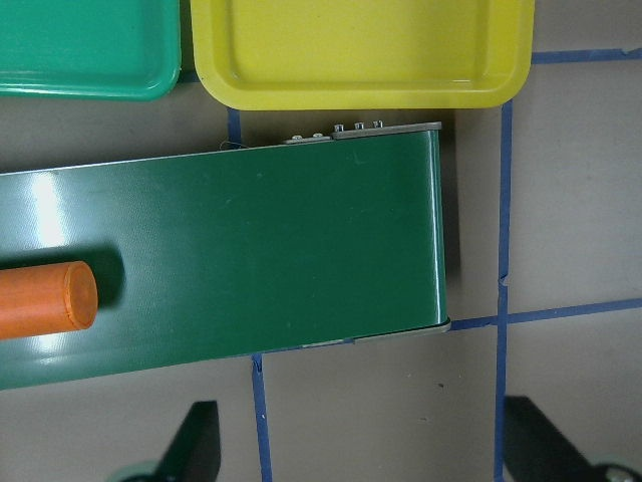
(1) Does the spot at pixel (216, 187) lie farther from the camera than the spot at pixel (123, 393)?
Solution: No.
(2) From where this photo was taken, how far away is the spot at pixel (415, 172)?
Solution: 0.339 m.
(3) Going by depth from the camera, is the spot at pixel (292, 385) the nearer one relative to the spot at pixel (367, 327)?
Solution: No.
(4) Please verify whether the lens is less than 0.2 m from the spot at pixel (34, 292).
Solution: No.
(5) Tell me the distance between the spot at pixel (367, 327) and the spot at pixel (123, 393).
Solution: 0.232 m.
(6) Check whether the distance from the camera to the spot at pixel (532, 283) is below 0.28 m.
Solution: No.
